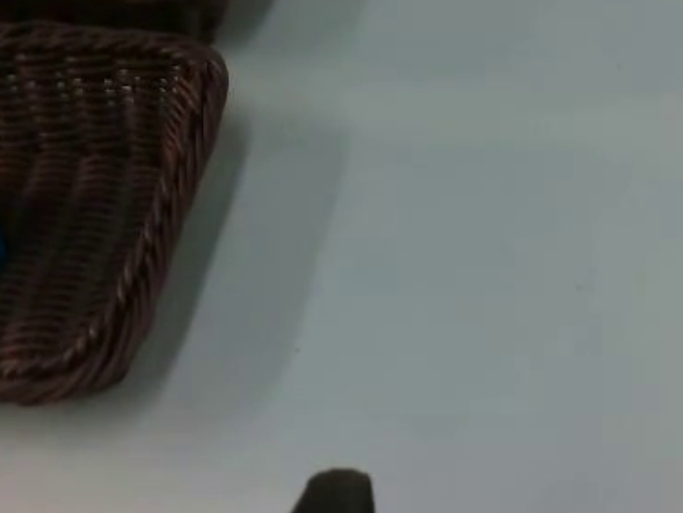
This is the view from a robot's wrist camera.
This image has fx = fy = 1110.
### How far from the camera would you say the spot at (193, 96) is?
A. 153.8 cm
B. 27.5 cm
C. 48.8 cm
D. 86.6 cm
C

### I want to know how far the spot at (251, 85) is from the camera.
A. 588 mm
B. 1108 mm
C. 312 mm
A

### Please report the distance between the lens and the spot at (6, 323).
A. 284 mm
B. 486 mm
B

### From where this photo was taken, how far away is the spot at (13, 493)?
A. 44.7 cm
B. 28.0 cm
A

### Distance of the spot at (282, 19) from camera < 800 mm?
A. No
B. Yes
B

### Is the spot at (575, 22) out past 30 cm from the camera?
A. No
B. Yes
B

